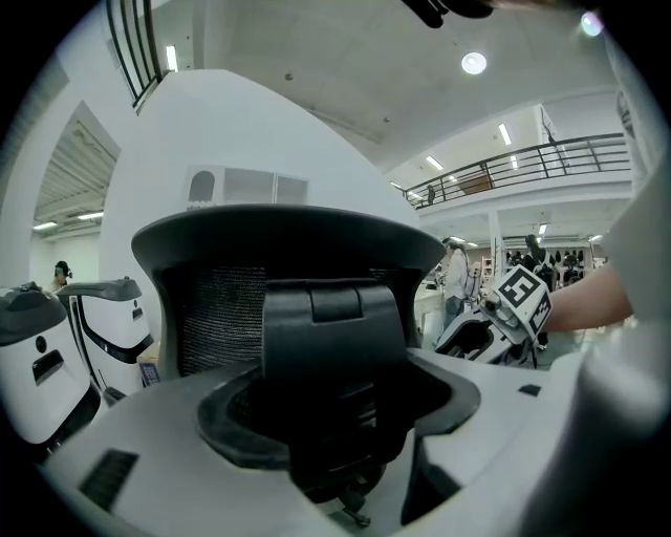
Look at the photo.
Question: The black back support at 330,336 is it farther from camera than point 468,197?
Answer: nope

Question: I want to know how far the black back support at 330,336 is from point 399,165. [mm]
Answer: 6608 mm

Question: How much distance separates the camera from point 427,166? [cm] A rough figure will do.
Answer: 497 cm

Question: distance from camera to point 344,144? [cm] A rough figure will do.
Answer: 165 cm

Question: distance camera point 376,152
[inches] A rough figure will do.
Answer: 197 in

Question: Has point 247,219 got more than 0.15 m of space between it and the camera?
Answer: nope

